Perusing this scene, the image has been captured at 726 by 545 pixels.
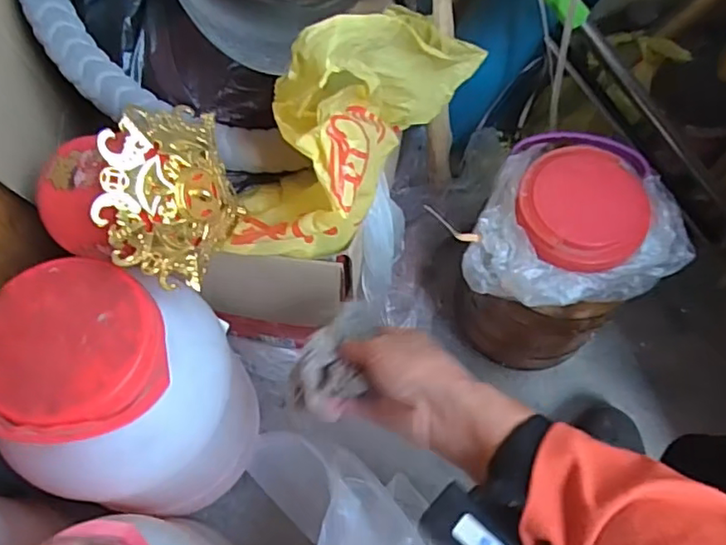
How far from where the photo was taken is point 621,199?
56.4 cm

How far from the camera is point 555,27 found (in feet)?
2.055

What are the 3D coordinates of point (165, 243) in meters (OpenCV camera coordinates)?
(-0.142, -0.021, 0.434)

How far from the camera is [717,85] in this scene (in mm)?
768

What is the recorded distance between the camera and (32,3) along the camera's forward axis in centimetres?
49.7

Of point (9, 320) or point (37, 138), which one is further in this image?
point (37, 138)

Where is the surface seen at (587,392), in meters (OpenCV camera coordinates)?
(0.285, 0.152, 0.769)

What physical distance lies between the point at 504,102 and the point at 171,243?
0.586 metres

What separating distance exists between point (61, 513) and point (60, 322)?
0.345 m

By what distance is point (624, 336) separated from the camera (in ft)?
2.642

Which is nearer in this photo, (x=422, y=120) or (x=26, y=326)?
(x=26, y=326)

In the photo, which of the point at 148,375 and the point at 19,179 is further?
the point at 19,179

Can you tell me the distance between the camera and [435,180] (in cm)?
78.3

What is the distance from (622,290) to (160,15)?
484 millimetres

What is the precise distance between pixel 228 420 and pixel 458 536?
12.60 inches

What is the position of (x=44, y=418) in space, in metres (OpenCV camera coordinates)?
(-0.219, 0.100, 0.410)

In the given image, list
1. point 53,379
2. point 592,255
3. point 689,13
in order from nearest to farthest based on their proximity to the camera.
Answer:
point 53,379 < point 592,255 < point 689,13

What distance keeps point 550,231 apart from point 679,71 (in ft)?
1.330

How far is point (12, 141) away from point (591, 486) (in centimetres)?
51.6

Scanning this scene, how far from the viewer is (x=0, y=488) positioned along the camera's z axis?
2.168 feet

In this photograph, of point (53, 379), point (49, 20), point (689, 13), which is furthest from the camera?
point (689, 13)

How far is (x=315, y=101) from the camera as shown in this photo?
0.368m

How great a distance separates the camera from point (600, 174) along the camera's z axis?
565mm
